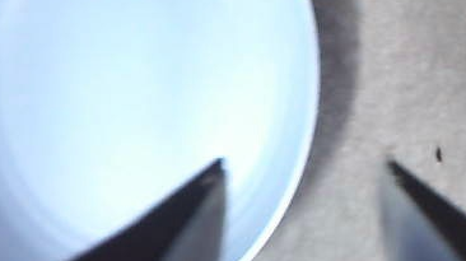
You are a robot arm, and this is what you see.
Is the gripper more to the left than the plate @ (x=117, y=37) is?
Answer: No.
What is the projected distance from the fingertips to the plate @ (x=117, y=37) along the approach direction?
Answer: Roughly 14.7 cm ahead of the tips.
